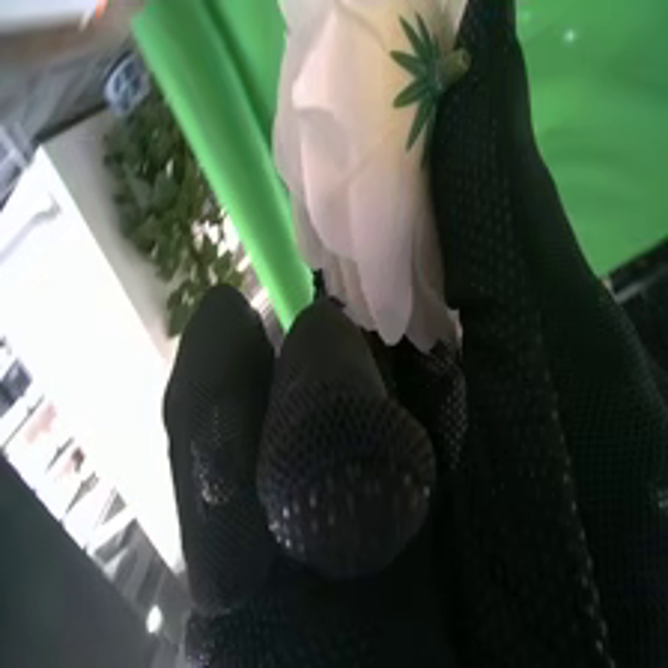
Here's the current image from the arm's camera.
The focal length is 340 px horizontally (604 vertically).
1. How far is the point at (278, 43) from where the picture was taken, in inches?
Its depth is about 42.7 in.
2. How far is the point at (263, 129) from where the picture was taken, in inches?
Its depth is about 46.6 in.
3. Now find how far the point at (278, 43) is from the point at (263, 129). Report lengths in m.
Somewhere around 0.174 m.
